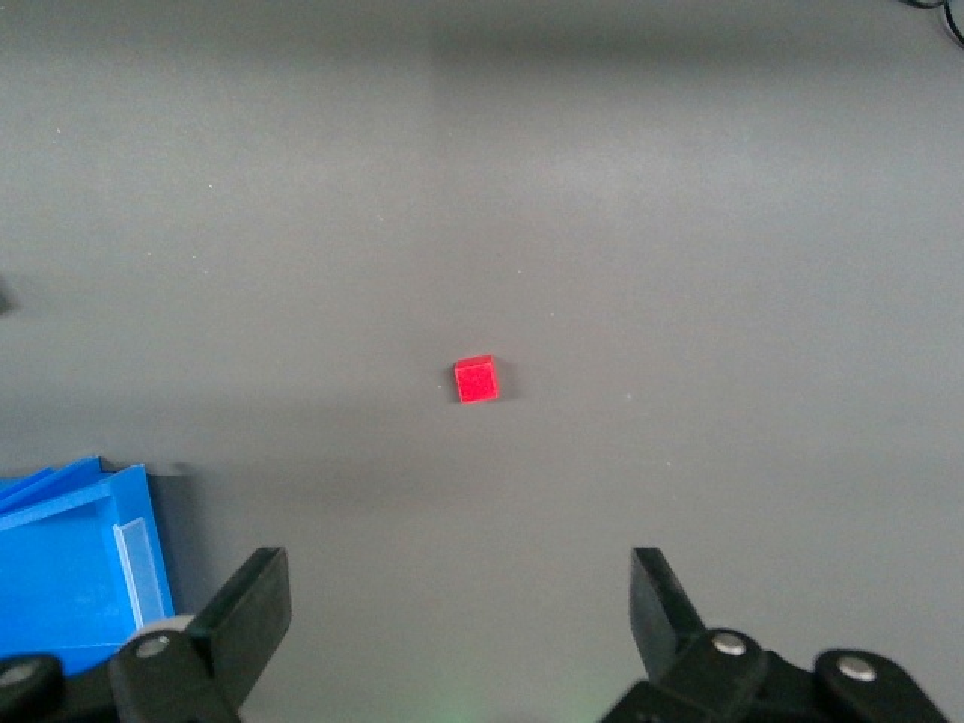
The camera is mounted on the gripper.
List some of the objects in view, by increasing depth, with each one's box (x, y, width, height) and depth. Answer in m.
red cube: [455, 355, 44, 49]; 0.561 m
blue plastic bin: [0, 458, 173, 217]; 0.621 m

